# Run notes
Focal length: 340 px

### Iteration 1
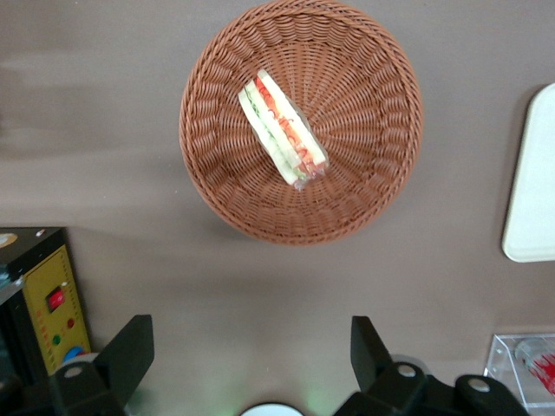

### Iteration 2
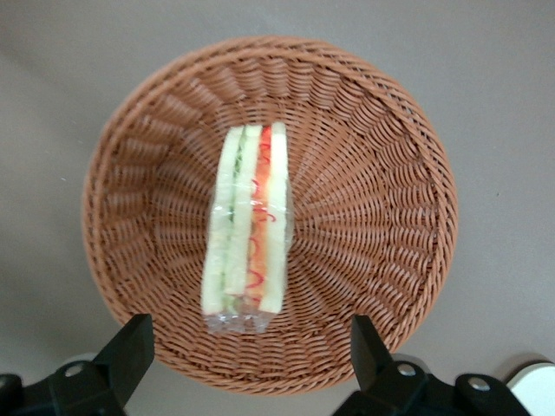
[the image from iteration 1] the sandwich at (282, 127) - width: 5cm
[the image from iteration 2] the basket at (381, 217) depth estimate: 30cm
